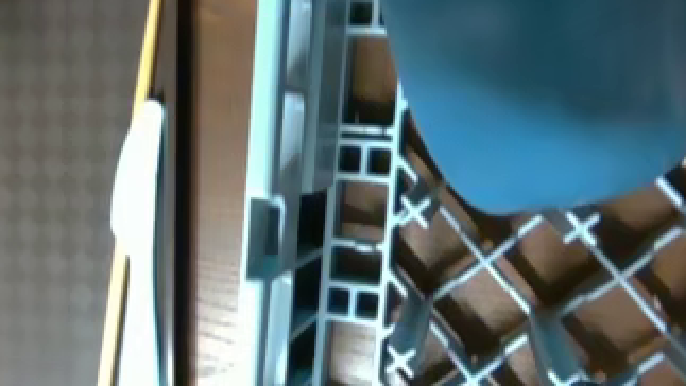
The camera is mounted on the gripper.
How far does the point at <389, 321> lie from the point of view of this shot?
32.9 cm

When you look at this picture and think about how far things are from the camera, which would you say is nearer, the point at <470, 18> or the point at <166, 196>?
the point at <470, 18>

Which would the camera see as farther away: the point at <304, 102> or the point at <24, 200>?
the point at <24, 200>

Give me the range from the camera to the point at <73, 204>.
36.5 cm

In this picture, how far from the camera is the point at <113, 215>?
34.9 cm

Distance, the point at <389, 321> to the point at <166, 196>?
12.6 cm

